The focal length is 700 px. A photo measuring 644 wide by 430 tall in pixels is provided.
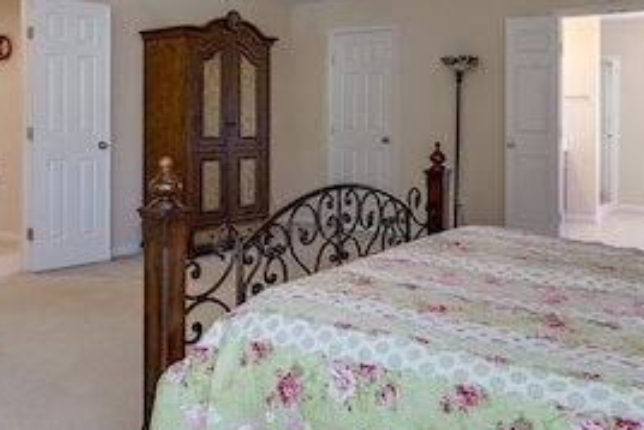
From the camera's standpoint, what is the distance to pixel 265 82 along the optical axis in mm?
6311

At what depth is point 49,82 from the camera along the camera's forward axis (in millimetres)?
5047

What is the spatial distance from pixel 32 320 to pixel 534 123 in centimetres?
431

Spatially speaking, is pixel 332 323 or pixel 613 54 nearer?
pixel 332 323

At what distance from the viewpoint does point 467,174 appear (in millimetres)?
6584

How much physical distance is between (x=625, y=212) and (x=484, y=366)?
7.84 meters

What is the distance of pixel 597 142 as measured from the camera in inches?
310

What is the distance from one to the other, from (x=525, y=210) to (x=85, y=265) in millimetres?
3728

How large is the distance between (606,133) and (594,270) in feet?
22.0

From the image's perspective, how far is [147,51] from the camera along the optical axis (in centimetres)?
573

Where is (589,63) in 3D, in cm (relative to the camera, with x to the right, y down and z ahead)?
(302, -172, 777)

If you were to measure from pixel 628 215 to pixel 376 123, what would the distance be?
141 inches

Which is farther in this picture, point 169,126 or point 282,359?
point 169,126

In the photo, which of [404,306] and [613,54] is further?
[613,54]

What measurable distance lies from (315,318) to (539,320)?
0.56 meters

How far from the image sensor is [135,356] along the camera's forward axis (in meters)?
3.43

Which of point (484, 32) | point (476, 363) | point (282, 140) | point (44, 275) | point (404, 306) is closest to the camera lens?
point (476, 363)

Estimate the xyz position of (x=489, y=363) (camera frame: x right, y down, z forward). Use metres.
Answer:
(0.35, 0.31, 1.53)

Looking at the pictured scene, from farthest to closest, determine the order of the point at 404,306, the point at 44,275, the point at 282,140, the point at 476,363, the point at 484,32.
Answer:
the point at 282,140 → the point at 484,32 → the point at 44,275 → the point at 404,306 → the point at 476,363

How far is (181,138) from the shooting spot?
5571 millimetres

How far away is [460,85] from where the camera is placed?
21.2 ft

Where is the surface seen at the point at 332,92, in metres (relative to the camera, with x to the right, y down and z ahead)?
(0.11, -1.29, 7.20)

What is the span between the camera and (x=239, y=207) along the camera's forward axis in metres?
6.10
